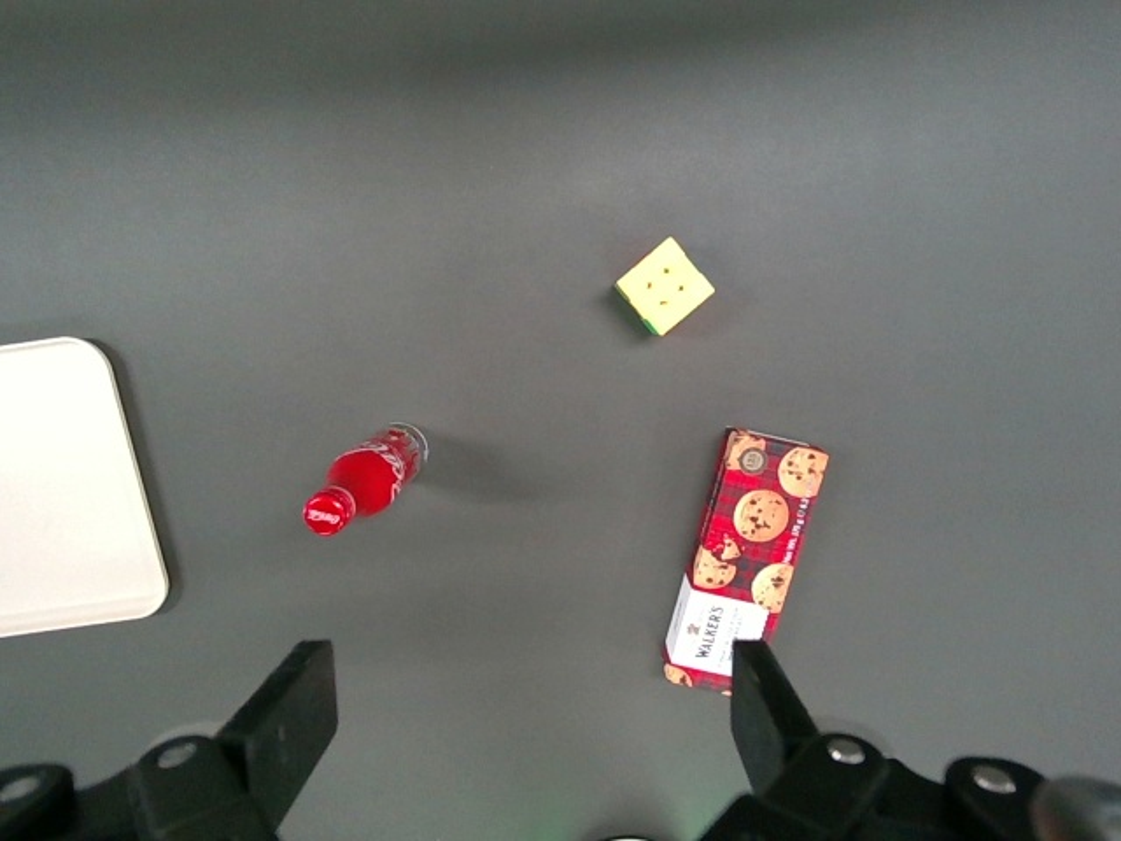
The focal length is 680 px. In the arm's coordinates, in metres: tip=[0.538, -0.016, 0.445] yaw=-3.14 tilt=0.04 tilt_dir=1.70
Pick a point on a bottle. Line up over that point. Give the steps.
Bottle: pixel (368, 477)
Spot straight below the gripper: (557, 395)
Gap right in the image: about -0.136 m
Gap up in the image: about -0.040 m
Image right, in the arm's axes = (cos(yaw), sin(yaw)) = (cos(-3.14), sin(-3.14)) = (-1.000, -0.002)
Image up, in the arm's axes = (-sin(yaw), cos(yaw)) = (0.002, -1.000)
Move = gap right * image right + gap up * image up = -0.136 * (-1.000, -0.002) + (-0.040) * (0.002, -1.000) = (0.136, 0.040) m
Target = tip + move = (0.538, -0.016) + (0.136, 0.040) = (0.674, 0.024) m
Distance to move = sqrt(0.136^2 + 0.040^2) = 0.142 m
Already lined up (within 0.02 m)? 0.142 >= 0.02, so no
